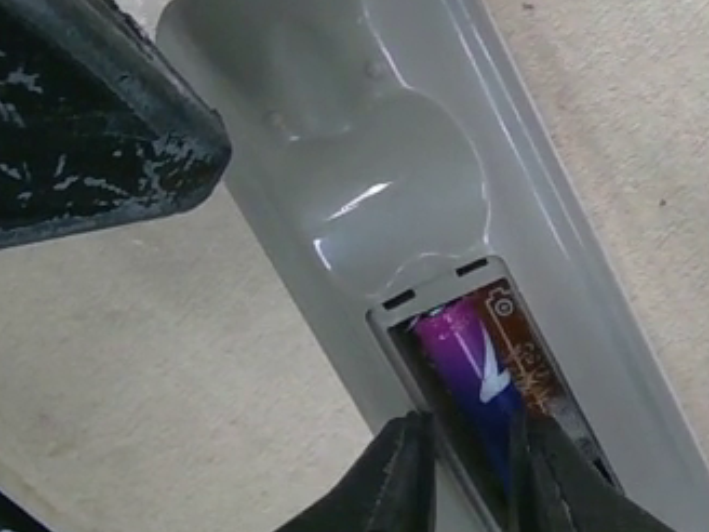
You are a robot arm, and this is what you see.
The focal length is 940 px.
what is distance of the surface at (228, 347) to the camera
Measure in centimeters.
The depth is 18.0 cm.

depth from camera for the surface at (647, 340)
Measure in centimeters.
The camera is 16.3 cm from the surface at (647, 340).

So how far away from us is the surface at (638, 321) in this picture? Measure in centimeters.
That's 16.3 cm.

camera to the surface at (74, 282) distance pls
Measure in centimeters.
I'd estimate 18.2 cm.

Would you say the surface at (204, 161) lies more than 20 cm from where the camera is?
No.

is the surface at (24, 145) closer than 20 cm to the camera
Yes.

